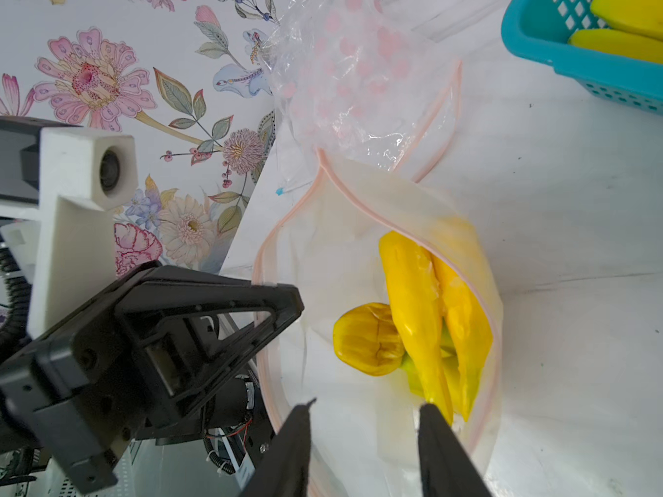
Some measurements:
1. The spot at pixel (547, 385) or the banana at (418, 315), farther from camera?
the spot at pixel (547, 385)
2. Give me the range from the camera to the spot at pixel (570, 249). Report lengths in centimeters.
about 25.0 centimeters
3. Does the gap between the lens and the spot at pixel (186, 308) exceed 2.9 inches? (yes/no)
yes
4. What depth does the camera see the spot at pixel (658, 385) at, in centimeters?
about 19.7 centimeters
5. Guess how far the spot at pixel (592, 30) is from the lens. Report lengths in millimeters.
about 218 millimeters
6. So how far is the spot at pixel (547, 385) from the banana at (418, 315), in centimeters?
about 13.9 centimeters
